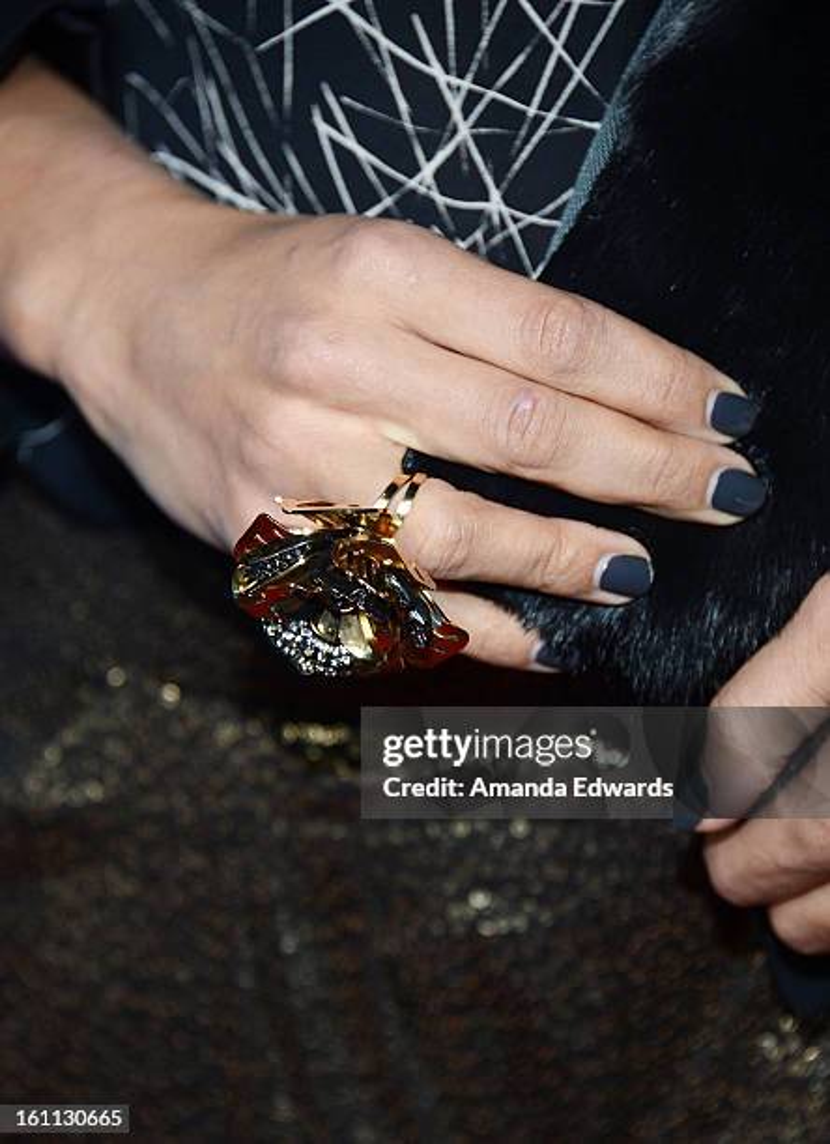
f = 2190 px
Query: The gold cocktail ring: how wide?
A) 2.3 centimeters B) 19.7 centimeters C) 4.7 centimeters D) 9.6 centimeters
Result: C)
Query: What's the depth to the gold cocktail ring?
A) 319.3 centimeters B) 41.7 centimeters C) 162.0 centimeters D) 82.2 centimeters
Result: B)
